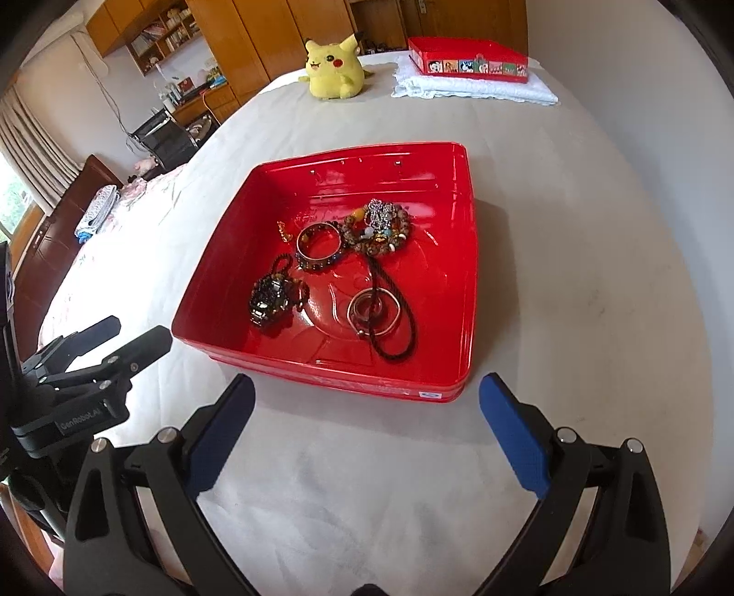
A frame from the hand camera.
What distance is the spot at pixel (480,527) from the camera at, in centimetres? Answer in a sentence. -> The spot at pixel (480,527) sits 14.3 cm from the camera.
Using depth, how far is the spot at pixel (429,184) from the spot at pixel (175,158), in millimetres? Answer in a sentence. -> The straight-line distance between the spot at pixel (429,184) and the spot at pixel (175,158) is 2430 mm.
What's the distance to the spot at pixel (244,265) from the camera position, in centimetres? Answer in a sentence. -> Seen from the camera, the spot at pixel (244,265) lies at a depth of 30.1 cm.
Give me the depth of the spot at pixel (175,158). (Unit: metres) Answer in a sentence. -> In this image, the depth of the spot at pixel (175,158) is roughly 1.712 m.
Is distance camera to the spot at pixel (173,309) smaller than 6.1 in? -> Nope
